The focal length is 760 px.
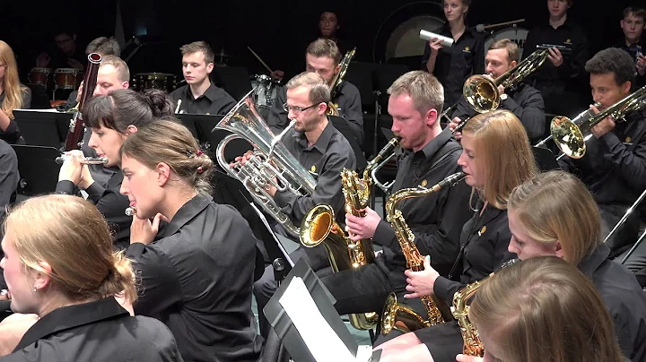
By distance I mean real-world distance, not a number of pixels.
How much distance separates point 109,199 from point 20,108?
9.70 ft

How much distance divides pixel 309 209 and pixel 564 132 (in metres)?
1.67

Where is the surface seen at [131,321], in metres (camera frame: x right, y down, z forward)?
(-0.48, 0.35, 1.89)

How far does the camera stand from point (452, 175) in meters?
3.55

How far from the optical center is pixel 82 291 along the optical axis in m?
1.88

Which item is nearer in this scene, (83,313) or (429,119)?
(83,313)

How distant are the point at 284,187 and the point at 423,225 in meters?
0.93

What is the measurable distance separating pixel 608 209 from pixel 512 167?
6.31 feet

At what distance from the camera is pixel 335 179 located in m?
4.20

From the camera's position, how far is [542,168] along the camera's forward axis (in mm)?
4227

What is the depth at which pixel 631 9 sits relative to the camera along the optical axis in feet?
23.1

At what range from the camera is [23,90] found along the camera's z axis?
20.0 ft

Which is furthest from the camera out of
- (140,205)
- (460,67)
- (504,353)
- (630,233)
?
(460,67)

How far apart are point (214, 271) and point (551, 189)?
113cm

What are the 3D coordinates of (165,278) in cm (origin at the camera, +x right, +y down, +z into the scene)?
(-51, 31, 244)

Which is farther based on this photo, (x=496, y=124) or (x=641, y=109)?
(x=641, y=109)

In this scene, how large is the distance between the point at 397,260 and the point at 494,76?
8.77 feet

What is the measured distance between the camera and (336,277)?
3.84 meters

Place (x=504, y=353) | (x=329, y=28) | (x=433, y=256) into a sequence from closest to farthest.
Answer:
(x=504, y=353) → (x=433, y=256) → (x=329, y=28)

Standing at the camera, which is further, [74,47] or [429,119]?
[74,47]

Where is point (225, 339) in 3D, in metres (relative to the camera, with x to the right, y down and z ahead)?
(-0.33, 0.54, 2.60)

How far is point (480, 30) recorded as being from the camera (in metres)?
7.46

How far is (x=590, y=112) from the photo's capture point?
4.63m
